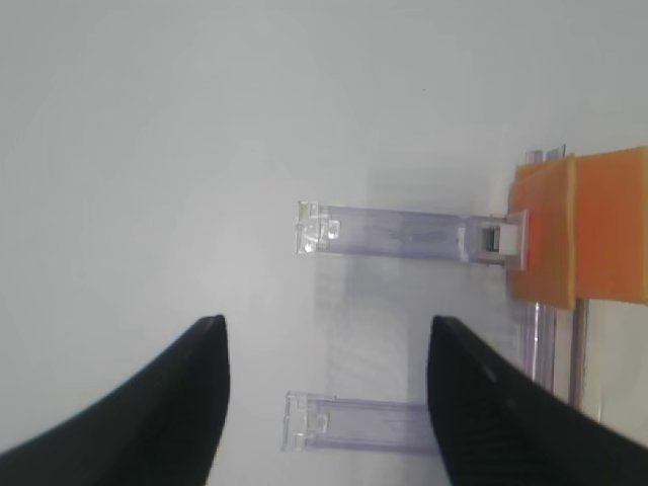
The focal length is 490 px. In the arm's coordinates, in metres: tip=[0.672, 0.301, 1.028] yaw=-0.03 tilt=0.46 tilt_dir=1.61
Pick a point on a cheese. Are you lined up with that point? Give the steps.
Cheese: pixel (598, 229)
Where the gripper would land: (335, 285)
Error right in the image ≈ 0.159 m
Error up in the image ≈ 0.036 m
Image right, in the arm's axes = (cos(yaw), sin(yaw)) = (cos(-0.03), sin(-0.03)) = (1.000, -0.030)
Image up, in the arm's axes = (-sin(yaw), cos(yaw)) = (0.030, 1.000)
Move = error right * image right + error up * image up = 0.159 * (1.000, -0.030) + 0.036 * (0.030, 1.000) = (0.160, 0.031) m
New position = tip + move = (0.672, 0.301) + (0.160, 0.031) = (0.832, 0.332) m
Distance to move = sqrt(0.160^2 + 0.031^2) = 0.163 m
Lined up (within 0.02 m)? 0.163 >= 0.02, so no
